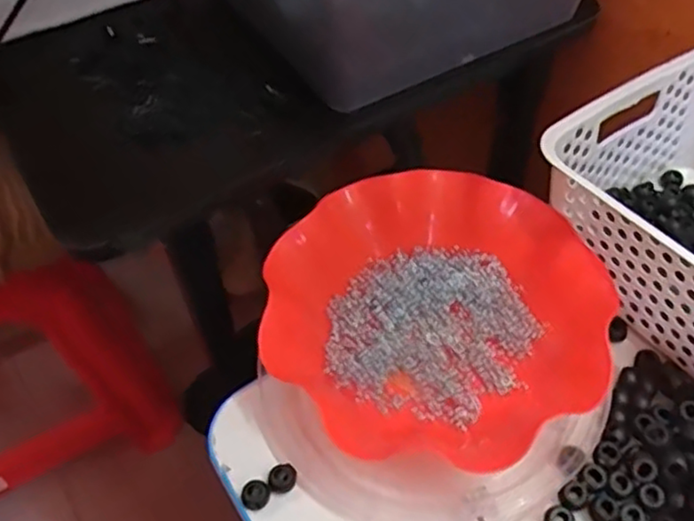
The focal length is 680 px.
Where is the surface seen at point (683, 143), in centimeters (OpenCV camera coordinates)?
(28.7, -10.0, 57.3)

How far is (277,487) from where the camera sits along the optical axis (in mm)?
433

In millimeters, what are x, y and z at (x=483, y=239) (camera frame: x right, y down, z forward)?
(104, -16, 517)

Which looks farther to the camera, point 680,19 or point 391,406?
point 680,19

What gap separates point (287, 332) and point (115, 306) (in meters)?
0.61

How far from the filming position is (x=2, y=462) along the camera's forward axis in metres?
1.03

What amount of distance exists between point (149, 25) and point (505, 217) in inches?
13.45

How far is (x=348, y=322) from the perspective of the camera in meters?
0.50

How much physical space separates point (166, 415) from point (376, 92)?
791mm

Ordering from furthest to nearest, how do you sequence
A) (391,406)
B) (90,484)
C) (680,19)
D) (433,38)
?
(90,484)
(680,19)
(433,38)
(391,406)

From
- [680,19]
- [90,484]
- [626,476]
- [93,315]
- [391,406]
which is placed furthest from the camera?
[90,484]

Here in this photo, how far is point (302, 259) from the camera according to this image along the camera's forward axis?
490 mm

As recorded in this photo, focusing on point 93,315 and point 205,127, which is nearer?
point 205,127

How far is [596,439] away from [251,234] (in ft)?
1.12

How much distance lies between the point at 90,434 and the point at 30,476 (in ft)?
0.35

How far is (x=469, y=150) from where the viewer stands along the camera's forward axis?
2.124 ft

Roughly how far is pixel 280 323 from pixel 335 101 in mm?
184

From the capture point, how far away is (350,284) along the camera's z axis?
0.51 m

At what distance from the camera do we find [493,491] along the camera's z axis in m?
0.42

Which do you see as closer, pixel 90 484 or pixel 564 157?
pixel 564 157

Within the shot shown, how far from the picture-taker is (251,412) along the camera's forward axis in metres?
0.46

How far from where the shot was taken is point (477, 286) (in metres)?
0.50

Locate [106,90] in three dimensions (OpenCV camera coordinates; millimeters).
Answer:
(-198, -140, 561)
